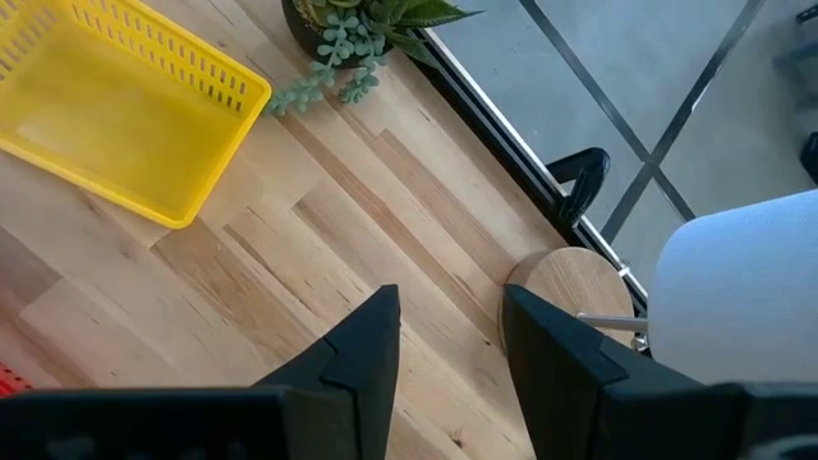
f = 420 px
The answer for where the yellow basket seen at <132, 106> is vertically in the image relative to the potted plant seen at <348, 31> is down.
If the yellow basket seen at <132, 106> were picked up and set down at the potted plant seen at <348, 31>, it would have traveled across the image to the right.
